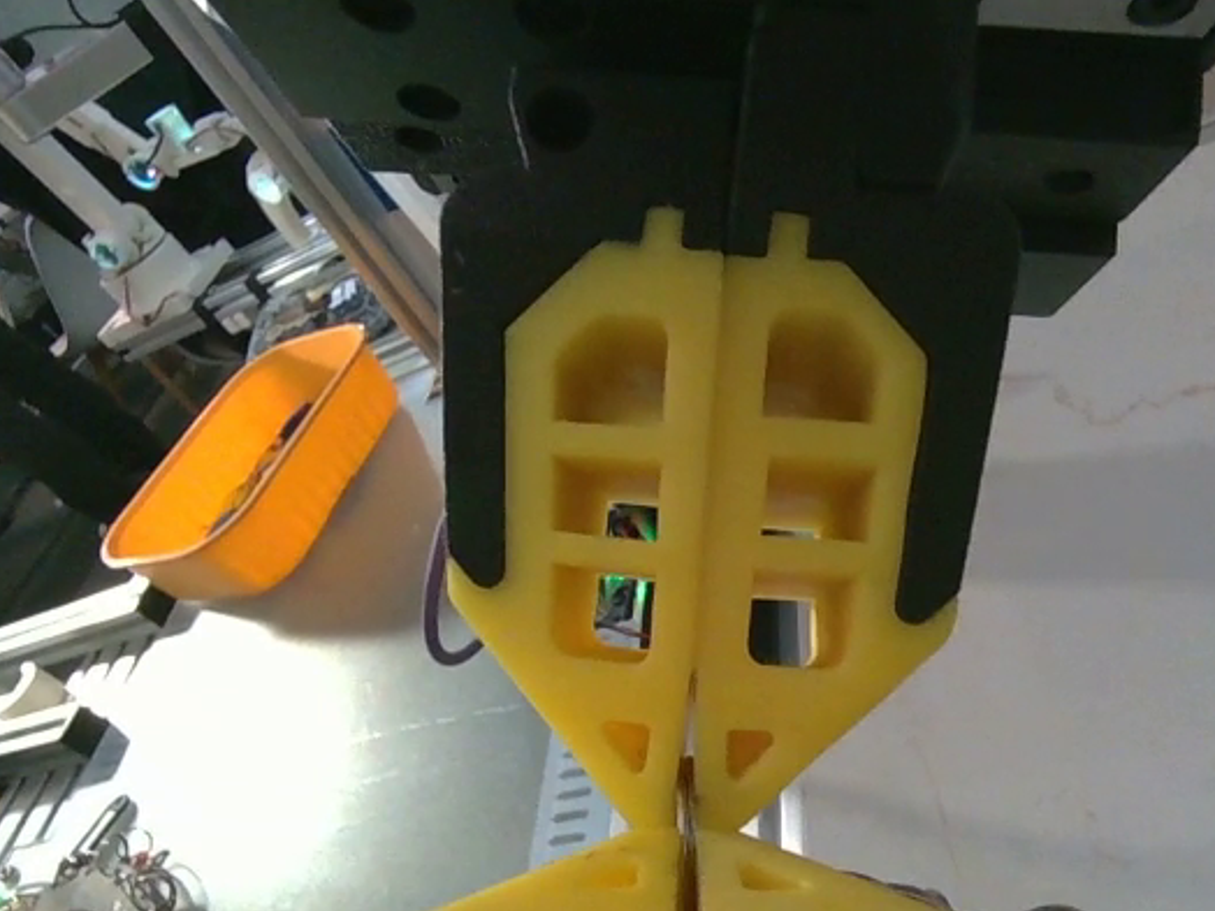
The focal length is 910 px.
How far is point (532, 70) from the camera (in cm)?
8.4
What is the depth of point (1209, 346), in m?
0.428
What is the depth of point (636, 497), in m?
0.092
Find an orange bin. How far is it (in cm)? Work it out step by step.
Position in the image: (244, 538)
Opposite edges: (167, 591), (365, 343)
Apparent size = √((365 - 167)² + (591 - 343)²) = 317 px
Real size ≈ 23.0 cm
Depth = focal length × real size / apparent size = 910 × 23.0 / 317 = 66.0 cm
